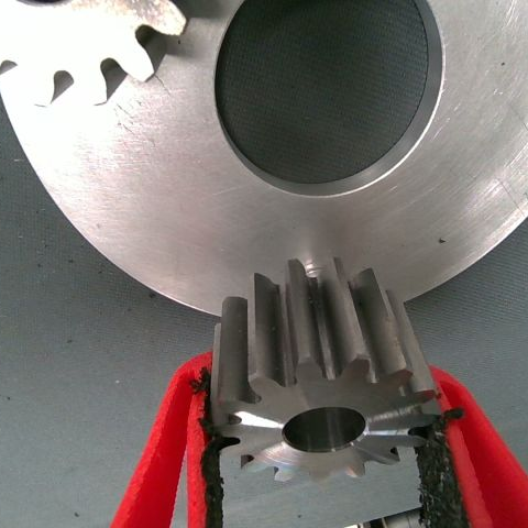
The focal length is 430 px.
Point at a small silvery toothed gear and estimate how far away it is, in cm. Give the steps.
Pixel: (322, 384)
Edges: (212, 376), (425, 360)
Size in pixels = sqrt((425 - 212)^2 + (376 - 360)^2) = 214 px
Physical size: about 3.7 cm
Distance from the camera = focal length * physical size / size in pixels = 430 * 3.7 / 214 = 7.4 cm
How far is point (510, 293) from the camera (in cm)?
14.4
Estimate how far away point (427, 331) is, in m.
0.149
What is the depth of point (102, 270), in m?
0.119
